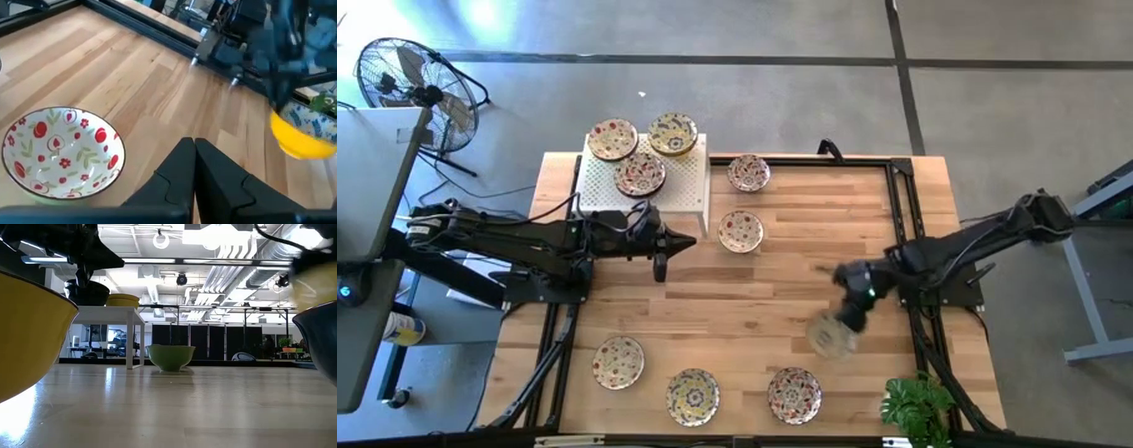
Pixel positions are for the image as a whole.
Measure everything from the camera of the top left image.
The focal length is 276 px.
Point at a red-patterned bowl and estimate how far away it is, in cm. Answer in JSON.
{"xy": [62, 149], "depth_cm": 33.1}
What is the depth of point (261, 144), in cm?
50.9
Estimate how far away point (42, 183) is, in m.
0.294
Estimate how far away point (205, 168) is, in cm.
8.4
